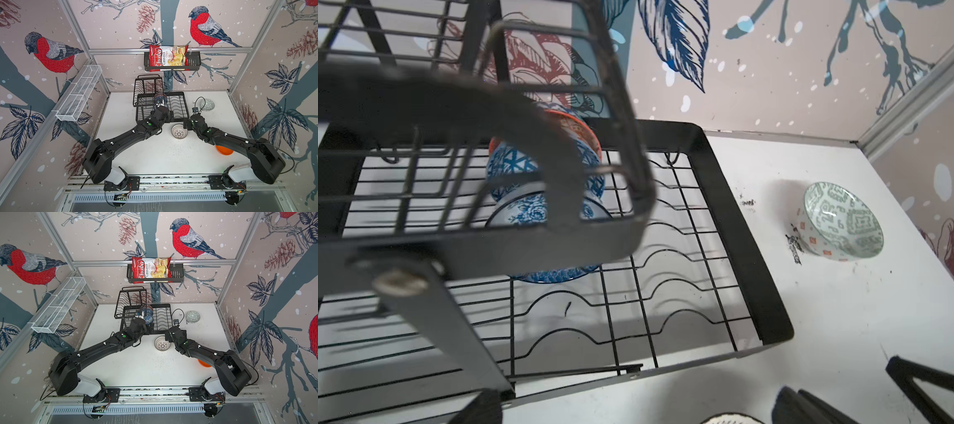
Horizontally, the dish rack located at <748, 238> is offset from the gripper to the right.
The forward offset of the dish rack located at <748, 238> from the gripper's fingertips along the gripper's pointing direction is 0.221 meters.
